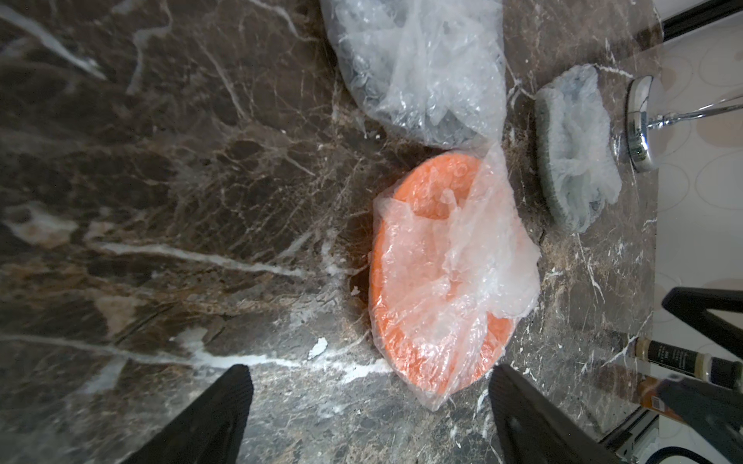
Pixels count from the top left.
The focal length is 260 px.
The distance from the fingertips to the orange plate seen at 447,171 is 0.122 m.
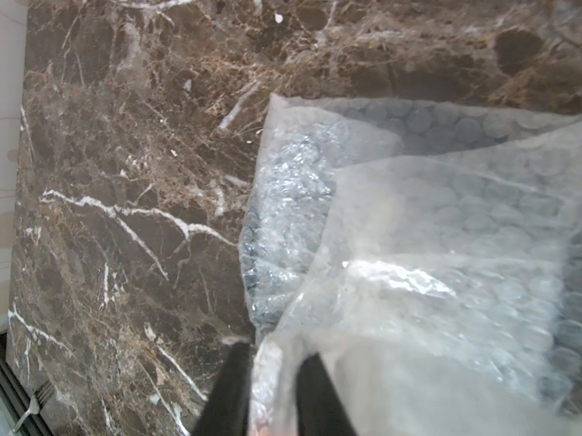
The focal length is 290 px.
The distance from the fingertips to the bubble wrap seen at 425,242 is 0.074 m.
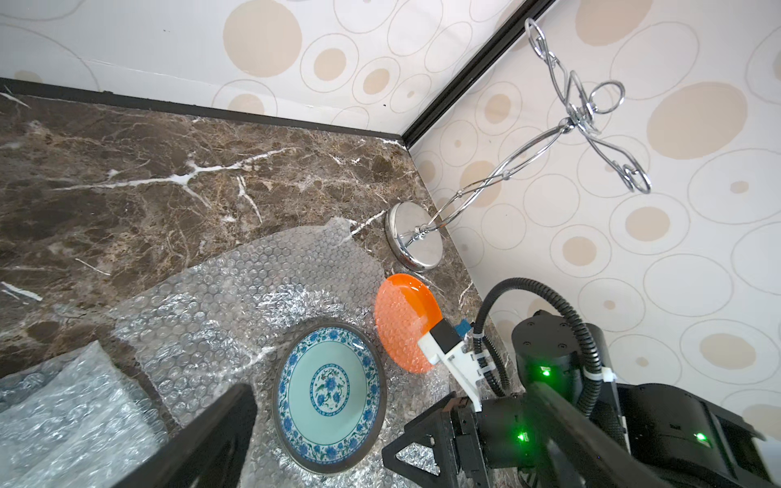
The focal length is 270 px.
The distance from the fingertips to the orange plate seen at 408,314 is 0.367 m.
